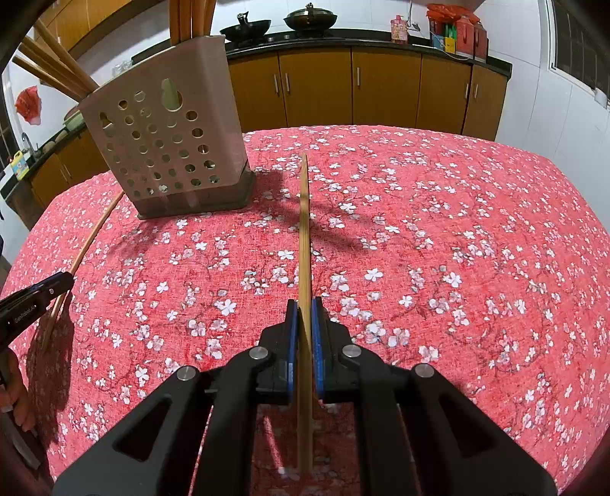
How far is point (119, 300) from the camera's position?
14.2 centimetres

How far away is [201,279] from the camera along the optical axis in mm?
151

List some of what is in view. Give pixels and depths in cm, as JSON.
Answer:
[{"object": "perforated utensil holder", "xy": [168, 149], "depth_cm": 15.0}]

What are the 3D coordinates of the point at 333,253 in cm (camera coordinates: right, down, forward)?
(1.9, 0.4, 15.7)

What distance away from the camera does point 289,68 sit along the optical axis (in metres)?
0.963

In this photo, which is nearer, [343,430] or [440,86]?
[343,430]

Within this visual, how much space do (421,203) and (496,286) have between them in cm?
9.6

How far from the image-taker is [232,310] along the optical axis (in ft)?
0.442

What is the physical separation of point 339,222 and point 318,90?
1227mm

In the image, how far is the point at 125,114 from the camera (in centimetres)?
11.7

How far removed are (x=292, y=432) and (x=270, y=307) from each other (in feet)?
0.238

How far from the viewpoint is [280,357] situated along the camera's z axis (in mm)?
76

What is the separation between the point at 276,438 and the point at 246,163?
21.6 cm

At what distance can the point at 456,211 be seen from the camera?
0.176m

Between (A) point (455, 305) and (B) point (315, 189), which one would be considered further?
(B) point (315, 189)

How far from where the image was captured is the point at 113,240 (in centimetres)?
19.0

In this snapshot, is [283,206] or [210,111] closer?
[210,111]

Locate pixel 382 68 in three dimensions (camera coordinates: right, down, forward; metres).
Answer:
(0.428, -0.978, 0.956)
